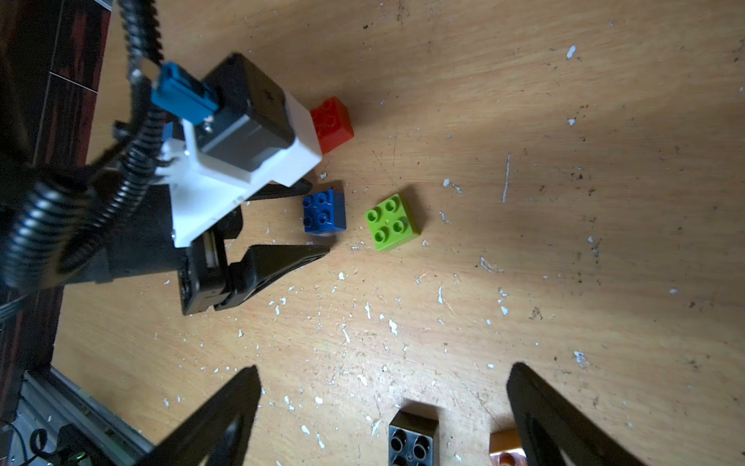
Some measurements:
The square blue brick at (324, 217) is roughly 0.037 m across.
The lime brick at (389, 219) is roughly 0.033 m across.
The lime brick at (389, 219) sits 0.197 m from the camera.
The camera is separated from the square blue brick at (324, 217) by 0.222 m.
